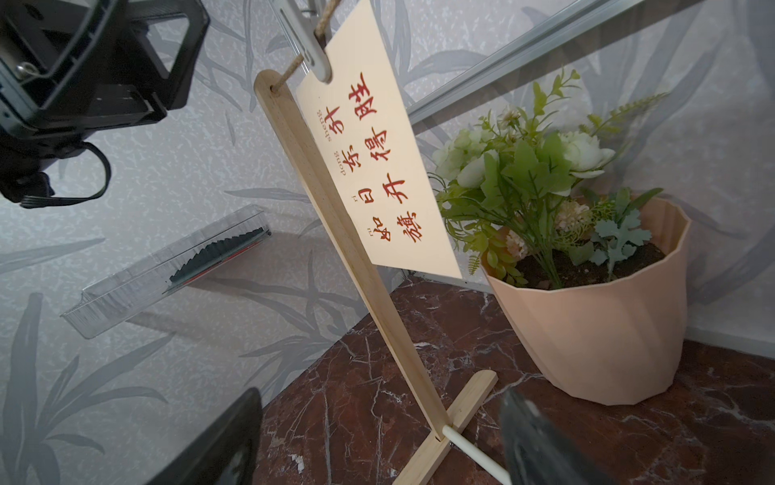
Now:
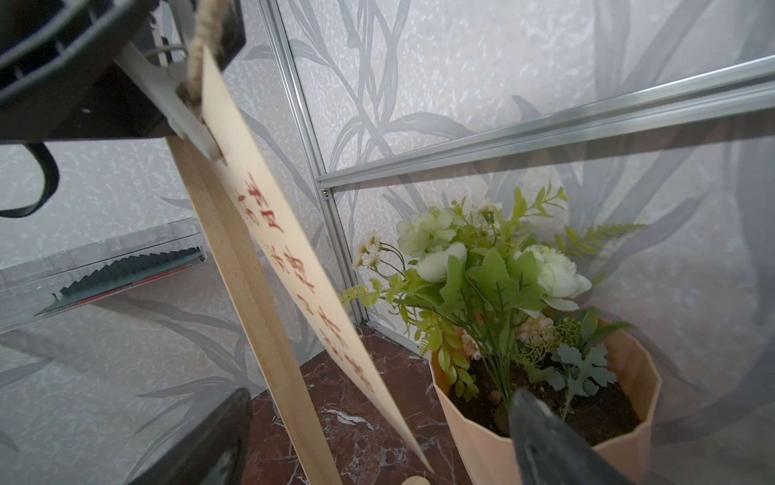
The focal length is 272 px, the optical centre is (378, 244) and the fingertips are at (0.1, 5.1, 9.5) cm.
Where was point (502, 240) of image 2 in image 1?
[529, 137]
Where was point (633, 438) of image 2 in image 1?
[663, 264]
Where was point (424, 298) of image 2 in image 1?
[467, 198]
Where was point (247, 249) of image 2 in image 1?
[327, 179]
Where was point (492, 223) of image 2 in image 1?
[518, 126]
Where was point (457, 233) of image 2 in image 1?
[488, 145]
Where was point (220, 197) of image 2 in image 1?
[303, 140]
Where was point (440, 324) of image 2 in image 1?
[484, 231]
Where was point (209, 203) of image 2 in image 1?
[297, 145]
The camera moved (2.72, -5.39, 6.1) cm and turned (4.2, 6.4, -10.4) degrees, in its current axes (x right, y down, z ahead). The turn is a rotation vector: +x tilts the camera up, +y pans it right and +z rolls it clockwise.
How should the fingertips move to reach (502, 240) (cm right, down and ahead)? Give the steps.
Same point in image 1: (529, 137)
Lens distortion: small, but non-square pixels can throw off triangulation
Depth by eye ~ 24.8 cm
Right of the camera = (x - centre x) * depth / focal length = (502 - 378) * 24.8 / 272 = 11.3 cm
Down from the camera = (y - centre y) * depth / focal length = (240 - 244) * 24.8 / 272 = -0.4 cm
From the fingertips = (right, down, depth) - fingertips = (11.3, -0.4, 24.8) - (0.1, 5.1, 9.5) = (11.2, -5.5, 15.3) cm
If I closed now, would that point be between the fingertips? no
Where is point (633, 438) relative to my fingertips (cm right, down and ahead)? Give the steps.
Same point in image 1: (663, 264)
Lens distortion: small, but non-square pixels can throw off triangulation
Depth by eye ~ 19.5 cm
Right of the camera ~ 18.3 cm
Down from the camera ~ 13.0 cm
From the fingertips = (right, down, depth) - fingertips = (18.3, 13.0, 19.5) - (0.1, 5.1, 9.5) = (18.2, 7.9, 10.0) cm
If I closed now, would that point be between the fingertips? no
